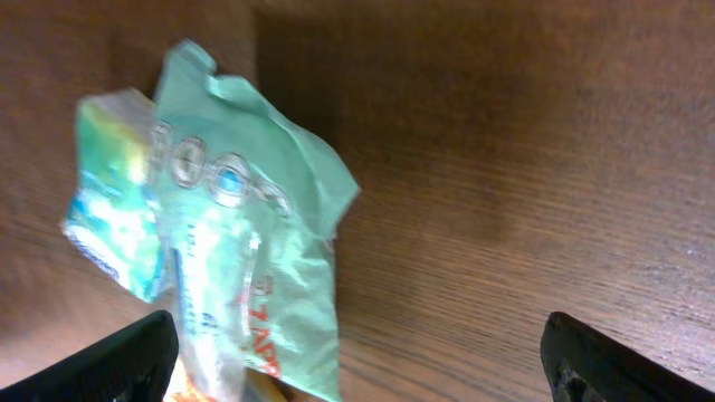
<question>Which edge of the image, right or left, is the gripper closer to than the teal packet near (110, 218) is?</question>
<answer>Right</answer>
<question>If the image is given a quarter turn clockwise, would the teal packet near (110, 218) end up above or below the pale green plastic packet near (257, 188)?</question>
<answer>Above</answer>
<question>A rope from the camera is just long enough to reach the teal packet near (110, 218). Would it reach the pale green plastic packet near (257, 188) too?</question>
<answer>Yes</answer>
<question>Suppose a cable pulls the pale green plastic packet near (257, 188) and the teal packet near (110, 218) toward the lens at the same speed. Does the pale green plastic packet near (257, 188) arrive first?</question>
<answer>Yes</answer>
